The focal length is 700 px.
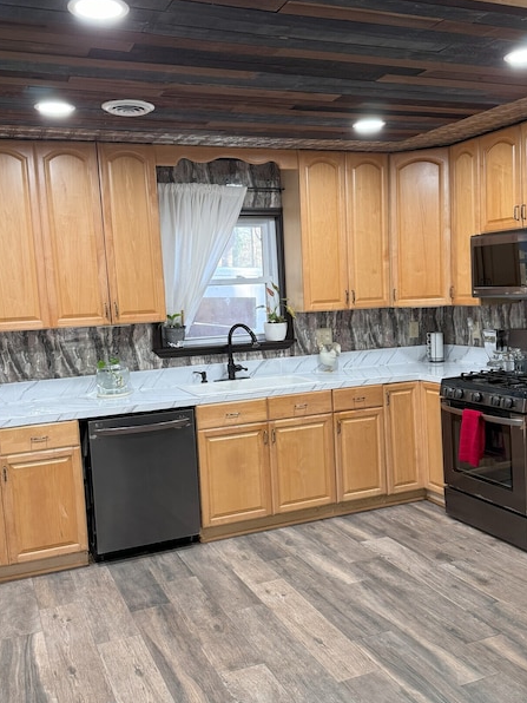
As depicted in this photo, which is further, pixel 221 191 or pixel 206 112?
pixel 221 191

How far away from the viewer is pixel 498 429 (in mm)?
3801

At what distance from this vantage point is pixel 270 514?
14.0 feet

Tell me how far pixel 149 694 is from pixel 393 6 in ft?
8.28

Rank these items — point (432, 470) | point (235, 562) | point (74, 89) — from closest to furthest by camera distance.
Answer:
1. point (74, 89)
2. point (235, 562)
3. point (432, 470)

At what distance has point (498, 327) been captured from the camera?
465cm

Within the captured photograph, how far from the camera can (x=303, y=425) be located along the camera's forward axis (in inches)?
169

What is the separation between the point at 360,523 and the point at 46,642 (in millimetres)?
2033

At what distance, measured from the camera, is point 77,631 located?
313 cm

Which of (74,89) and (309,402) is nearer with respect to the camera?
(74,89)

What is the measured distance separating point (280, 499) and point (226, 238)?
1714 mm

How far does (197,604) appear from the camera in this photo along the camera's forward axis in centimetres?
333

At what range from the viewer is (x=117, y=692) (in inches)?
103

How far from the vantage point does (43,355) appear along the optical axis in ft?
13.9

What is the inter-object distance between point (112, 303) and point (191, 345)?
706 mm

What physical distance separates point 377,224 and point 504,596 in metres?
2.52

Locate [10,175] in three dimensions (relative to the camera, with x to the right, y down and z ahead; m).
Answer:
(-1.38, -0.96, 3.88)

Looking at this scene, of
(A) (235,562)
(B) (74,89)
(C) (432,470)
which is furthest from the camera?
(C) (432,470)

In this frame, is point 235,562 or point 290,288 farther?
point 290,288

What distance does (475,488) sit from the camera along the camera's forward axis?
4.01m

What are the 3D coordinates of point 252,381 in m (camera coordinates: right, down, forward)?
(-0.07, 0.20, 4.55)

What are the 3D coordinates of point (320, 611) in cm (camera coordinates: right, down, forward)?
(26, 119, 317)

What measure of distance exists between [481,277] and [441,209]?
61 centimetres
